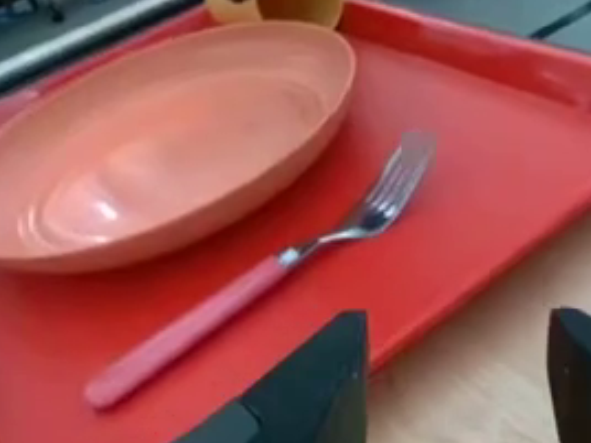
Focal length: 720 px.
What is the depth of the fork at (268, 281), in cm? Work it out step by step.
Physical size ≈ 19.0 cm
Opposite edges: (105, 409), (433, 152)
Size in pixels = √((433 - 105)² + (409 - 152)²) = 417 px
Depth = focal length · physical size / size in pixels = 720 · 19.0 / 417 = 32.8 cm
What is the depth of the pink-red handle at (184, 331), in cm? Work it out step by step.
Physical size ≈ 9.6 cm
Opposite edges: (89, 403), (280, 260)
Size in pixels = √((280 - 89)² + (403 - 260)²) = 239 px
Depth = focal length · physical size / size in pixels = 720 · 9.6 / 239 = 28.9 cm
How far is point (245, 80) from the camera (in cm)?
47.6
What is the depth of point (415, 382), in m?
0.26
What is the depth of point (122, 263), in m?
0.34
